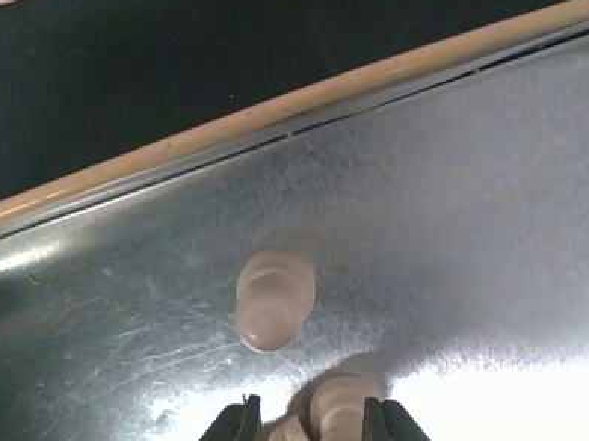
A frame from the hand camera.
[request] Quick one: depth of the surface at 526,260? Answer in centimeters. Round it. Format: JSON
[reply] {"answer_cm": 12}
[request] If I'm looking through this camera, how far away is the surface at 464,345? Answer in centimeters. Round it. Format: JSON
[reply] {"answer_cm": 12}
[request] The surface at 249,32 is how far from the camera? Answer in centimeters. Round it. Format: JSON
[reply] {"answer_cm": 12}
